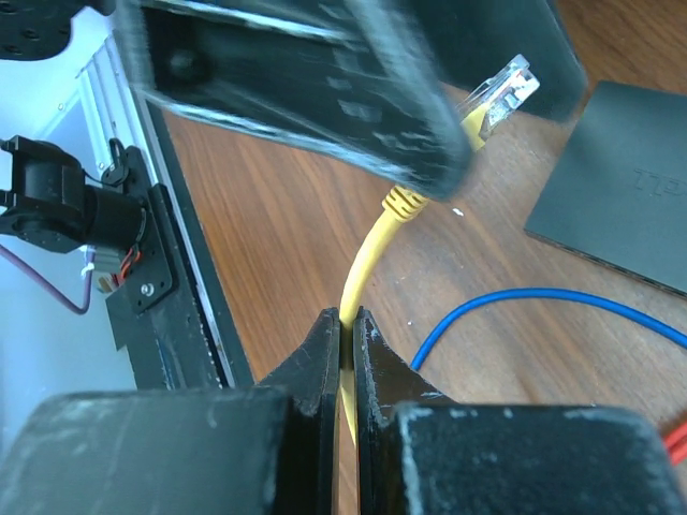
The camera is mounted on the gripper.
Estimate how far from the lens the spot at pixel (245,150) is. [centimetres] roughly 42.3 centimetres
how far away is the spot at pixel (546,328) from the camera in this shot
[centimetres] roughly 26.8 centimetres
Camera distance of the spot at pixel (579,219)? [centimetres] roughly 24.5 centimetres
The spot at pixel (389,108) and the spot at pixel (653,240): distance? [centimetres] roughly 21.4 centimetres
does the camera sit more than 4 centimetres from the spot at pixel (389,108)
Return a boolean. true
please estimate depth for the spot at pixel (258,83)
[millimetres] roughly 97 millimetres
